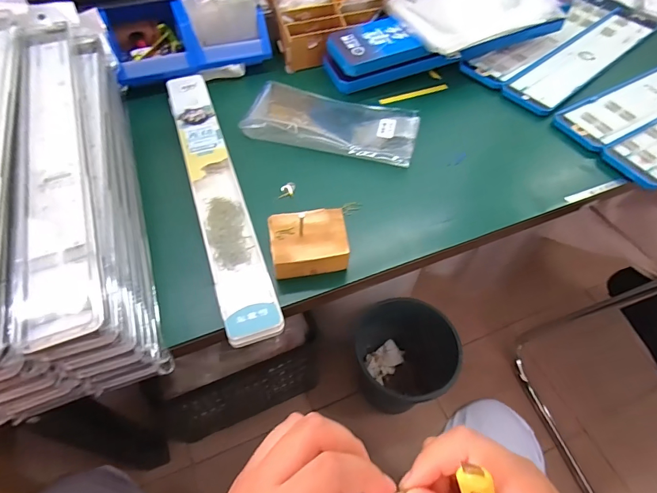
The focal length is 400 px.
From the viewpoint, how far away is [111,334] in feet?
0.99

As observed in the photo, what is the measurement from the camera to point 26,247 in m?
0.33

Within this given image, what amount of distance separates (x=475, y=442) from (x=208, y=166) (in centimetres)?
44.9

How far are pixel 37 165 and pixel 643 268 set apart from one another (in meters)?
0.94

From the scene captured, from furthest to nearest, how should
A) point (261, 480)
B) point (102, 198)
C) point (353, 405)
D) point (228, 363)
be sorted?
point (353, 405) > point (228, 363) > point (102, 198) > point (261, 480)

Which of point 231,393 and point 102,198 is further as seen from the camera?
point 231,393

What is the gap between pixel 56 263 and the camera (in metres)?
0.32

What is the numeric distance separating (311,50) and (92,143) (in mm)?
397

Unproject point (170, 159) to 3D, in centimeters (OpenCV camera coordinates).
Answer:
(-24.4, -13.3, 61.3)

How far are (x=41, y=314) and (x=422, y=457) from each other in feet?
0.93

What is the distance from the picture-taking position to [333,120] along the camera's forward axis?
2.009 ft

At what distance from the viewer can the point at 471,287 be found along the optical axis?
3.943 ft

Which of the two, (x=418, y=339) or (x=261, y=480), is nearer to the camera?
(x=261, y=480)

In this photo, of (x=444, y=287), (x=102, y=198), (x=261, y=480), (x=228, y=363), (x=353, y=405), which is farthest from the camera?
(x=444, y=287)

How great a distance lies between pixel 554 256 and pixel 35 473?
1388mm

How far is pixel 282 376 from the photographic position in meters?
0.93

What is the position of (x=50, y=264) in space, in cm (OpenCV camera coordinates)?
(-22.3, 1.5, 32.0)

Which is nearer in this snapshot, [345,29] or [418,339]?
[345,29]

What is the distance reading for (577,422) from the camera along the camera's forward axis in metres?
0.99

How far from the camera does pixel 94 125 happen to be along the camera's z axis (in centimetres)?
43.3

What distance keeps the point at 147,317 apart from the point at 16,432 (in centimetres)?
45.8

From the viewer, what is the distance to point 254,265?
0.46 meters

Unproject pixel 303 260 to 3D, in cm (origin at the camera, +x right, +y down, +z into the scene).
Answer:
(-2.7, 1.5, 42.6)
